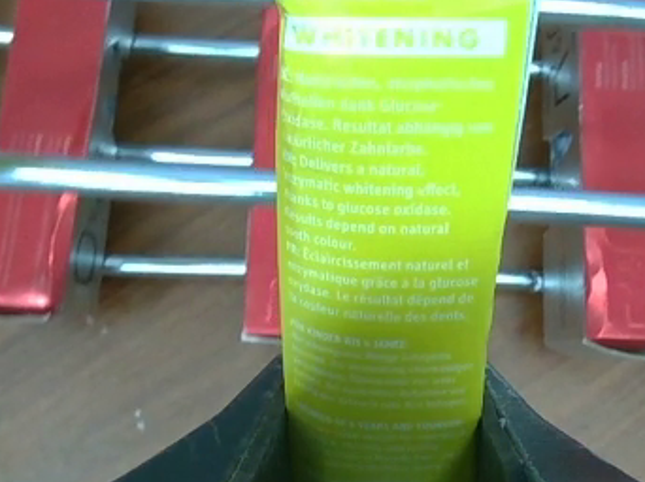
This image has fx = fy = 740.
- Tell me if pixel (125, 61) is nearer to the camera than 26 cm. Format: JSON
- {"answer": false}
- Report the depth value at the yellow toothpaste box at (385, 198). Give it in centimeters. Format: JSON
- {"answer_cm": 9.7}
- Compute the depth of pixel (478, 253) in camera coordinates. Give it in centimeters. Format: JSON
- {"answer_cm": 9.9}
- How far does pixel (330, 390) lie from the point of view of this shot in centimeters? Format: JSON
- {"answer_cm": 10.9}
- Give the 3D distance separating the yellow toothpaste box at (385, 198) and pixel (640, 266). Give it in centimeters. Format: JSON
- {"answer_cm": 24.5}
- Pixel (138, 57) and pixel (438, 29): which one is nearer to the camera? Format: JSON
- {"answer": "pixel (438, 29)"}
